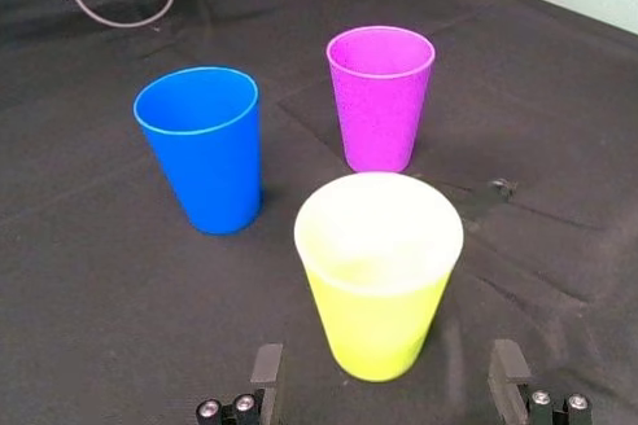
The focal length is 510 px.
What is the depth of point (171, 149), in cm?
25.0
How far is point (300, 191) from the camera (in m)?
0.333
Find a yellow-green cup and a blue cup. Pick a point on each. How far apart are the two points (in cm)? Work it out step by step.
Yellow-green cup: at (378, 232), depth ≈ 23.1 cm
Blue cup: at (196, 114), depth ≈ 29.8 cm
Gap across the image ≈ 12.1 cm
Depth gap = 29.8 - 23.1 = 6.7 cm
Straight-line distance = sqrt(gap across the image^2 + depth gap^2) = sqrt(12.1^2 + 6.7^2) = 13.8 cm
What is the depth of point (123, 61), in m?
0.461
